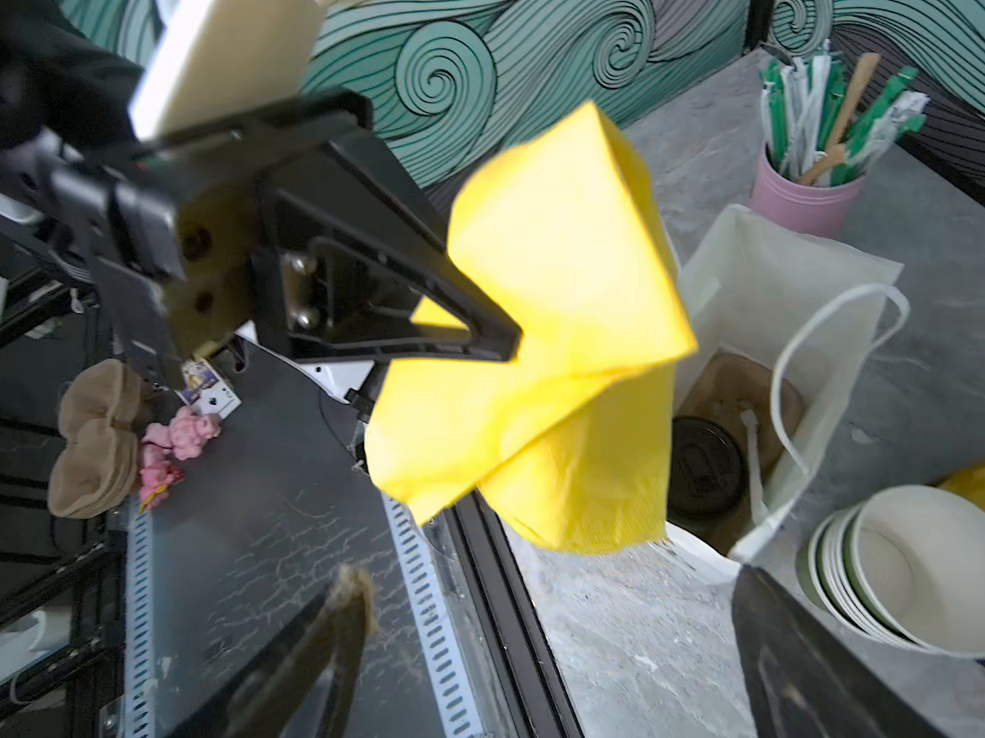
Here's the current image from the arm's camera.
The forward offset of the black cup lid at pixel (708, 463) from the gripper's fingertips along the approach axis is 242 mm.
Aligning the claw with the sheet at pixel (553, 334) in the end effector's frame takes 3 mm to the right and 31 mm up.
The sideways correction needed to align the end effector with the bag at pixel (788, 271) is 190 mm to the right.
Along the tool axis, the sheet at pixel (553, 334) sits beyond the tool tip by 56 mm.
The off-center distance of the black cup lid at pixel (708, 463) from the gripper centerline is 144 mm to the right.
